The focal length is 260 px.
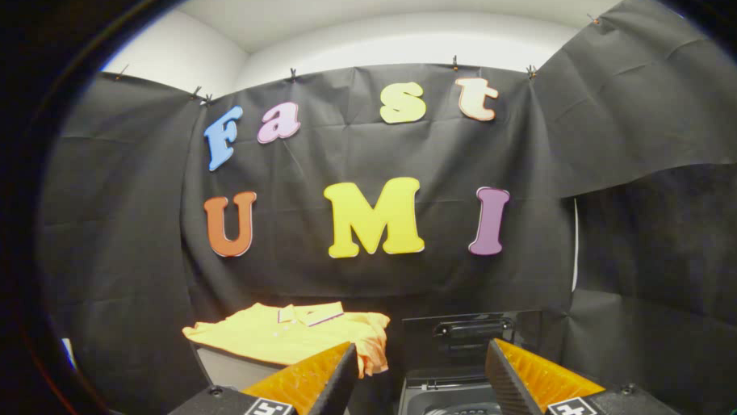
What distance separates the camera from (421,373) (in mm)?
531

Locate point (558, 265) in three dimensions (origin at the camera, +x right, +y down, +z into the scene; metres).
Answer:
(0.731, 0.240, 0.792)

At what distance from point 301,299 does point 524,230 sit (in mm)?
1000

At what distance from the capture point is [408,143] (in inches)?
41.24

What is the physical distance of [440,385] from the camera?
1.584 ft

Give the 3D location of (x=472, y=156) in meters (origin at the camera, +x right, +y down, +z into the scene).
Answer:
(0.413, -0.253, 0.991)

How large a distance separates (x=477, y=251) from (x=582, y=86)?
34.45 inches

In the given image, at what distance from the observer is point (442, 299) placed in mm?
952

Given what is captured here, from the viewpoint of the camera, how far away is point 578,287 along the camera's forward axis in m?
0.716

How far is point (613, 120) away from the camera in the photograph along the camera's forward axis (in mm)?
477

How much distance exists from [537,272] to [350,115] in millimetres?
1109

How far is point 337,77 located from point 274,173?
61.5 centimetres

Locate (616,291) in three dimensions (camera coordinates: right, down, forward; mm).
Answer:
(790, 284, 506)

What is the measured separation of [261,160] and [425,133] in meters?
0.766

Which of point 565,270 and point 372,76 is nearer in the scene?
point 565,270

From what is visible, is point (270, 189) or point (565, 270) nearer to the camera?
point (565, 270)

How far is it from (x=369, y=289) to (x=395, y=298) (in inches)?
4.47

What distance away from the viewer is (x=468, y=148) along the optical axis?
3.264 feet

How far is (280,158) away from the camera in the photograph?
114.2cm

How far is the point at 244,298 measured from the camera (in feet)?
3.578
